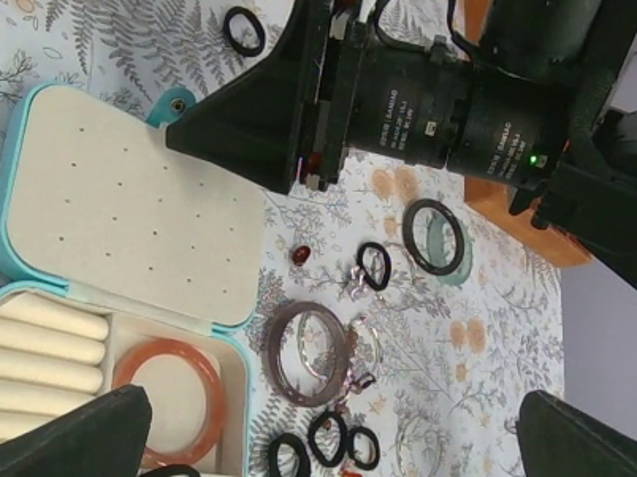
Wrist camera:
sideways offset of the case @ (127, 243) from fingertips (metres) = left: 0.111
viewer distance to the case (metres) = 0.333
